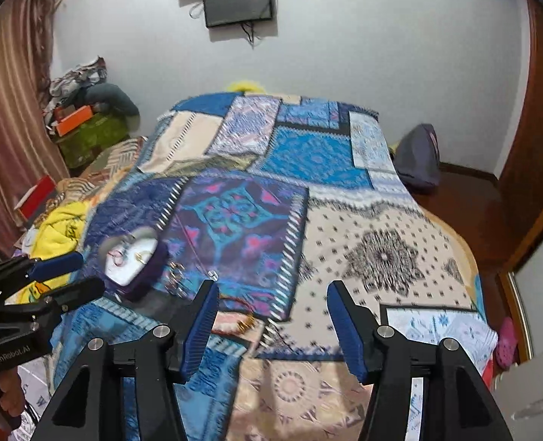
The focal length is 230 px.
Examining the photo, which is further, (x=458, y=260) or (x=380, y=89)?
(x=380, y=89)

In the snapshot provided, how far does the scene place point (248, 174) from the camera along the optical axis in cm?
42.4

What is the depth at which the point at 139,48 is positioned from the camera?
1106mm

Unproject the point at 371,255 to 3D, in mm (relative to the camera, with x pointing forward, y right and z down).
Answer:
(244, 112, 39)

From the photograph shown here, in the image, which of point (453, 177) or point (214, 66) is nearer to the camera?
point (214, 66)

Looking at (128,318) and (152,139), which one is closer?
(128,318)

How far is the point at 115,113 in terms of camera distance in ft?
4.402

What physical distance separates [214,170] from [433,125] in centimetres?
156.5

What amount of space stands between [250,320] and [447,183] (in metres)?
1.714

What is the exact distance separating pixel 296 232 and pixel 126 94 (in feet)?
6.083

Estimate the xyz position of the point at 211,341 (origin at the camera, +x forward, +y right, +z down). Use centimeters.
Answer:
(20.8, -6.0, 12.1)

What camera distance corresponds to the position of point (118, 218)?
0.340 meters

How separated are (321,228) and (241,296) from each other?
0.442 feet

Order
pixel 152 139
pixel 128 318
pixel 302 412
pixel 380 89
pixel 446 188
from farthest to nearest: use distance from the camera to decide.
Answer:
pixel 446 188 > pixel 380 89 > pixel 152 139 > pixel 128 318 > pixel 302 412

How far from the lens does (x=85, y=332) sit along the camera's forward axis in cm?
19.6

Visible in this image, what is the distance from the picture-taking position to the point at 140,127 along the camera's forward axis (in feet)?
5.136

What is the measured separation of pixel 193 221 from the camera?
32.4cm

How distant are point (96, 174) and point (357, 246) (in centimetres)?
117.9

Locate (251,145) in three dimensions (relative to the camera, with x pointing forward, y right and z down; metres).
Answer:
(0.624, -0.056, -0.207)

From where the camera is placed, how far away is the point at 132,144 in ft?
3.207

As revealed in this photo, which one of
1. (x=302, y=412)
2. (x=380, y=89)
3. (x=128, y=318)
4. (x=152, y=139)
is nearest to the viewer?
(x=302, y=412)

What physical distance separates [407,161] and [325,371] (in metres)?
1.414

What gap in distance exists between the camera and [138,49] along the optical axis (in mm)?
1111
